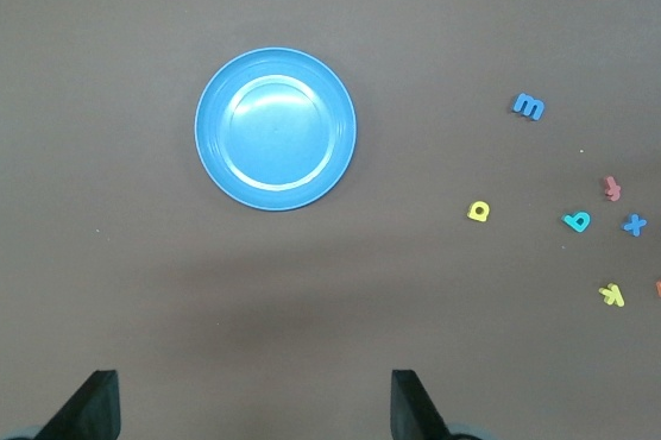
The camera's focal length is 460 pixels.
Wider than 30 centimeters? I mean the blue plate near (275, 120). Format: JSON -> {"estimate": false}
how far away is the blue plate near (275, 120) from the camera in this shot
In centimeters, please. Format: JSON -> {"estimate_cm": 58}
